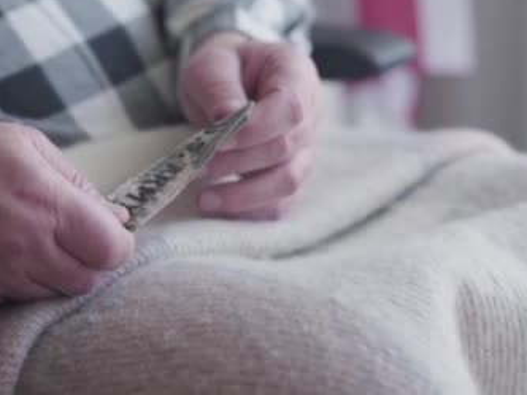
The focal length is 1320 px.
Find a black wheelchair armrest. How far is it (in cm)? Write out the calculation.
Pixel: (356, 51)
Edges: (311, 49), (415, 54)
Size in pixels = √((415 - 311)² + (54 - 49)²) = 104 px
True size ≈ 8.0 cm
Depth = focal length × true size / size in pixels = 1320 × 8.0 / 104 = 101.5 cm
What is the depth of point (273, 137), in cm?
78.1
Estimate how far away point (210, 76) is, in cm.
83.3
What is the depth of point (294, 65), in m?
0.828
